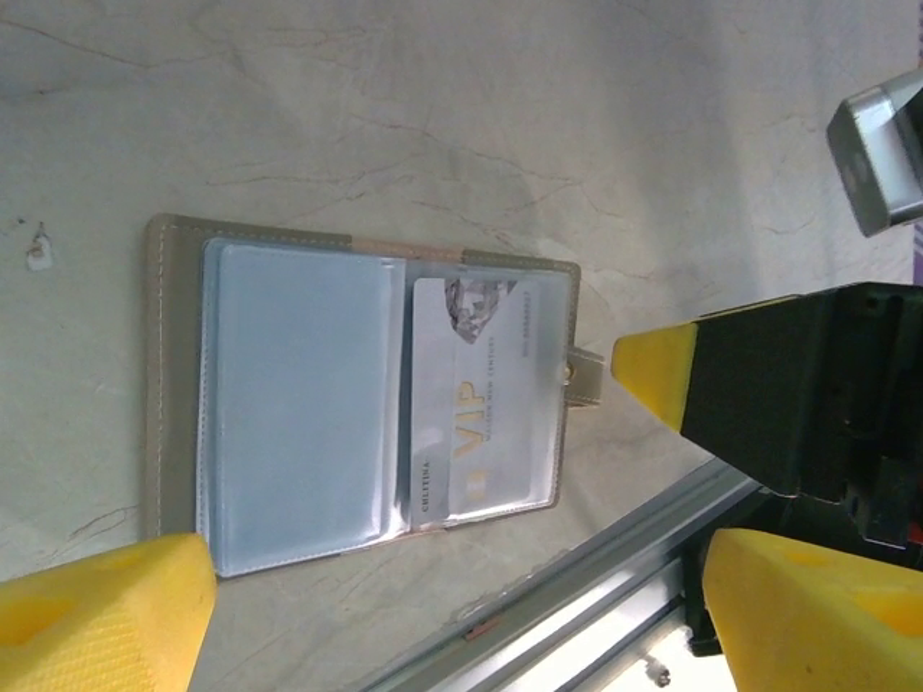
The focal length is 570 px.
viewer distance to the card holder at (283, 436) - 6.5 inches.
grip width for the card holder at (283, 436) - 3.9 inches.
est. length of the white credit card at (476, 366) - 3.5 inches.
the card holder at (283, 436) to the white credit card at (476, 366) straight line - 2.8 inches.
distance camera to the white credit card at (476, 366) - 8.0 inches.
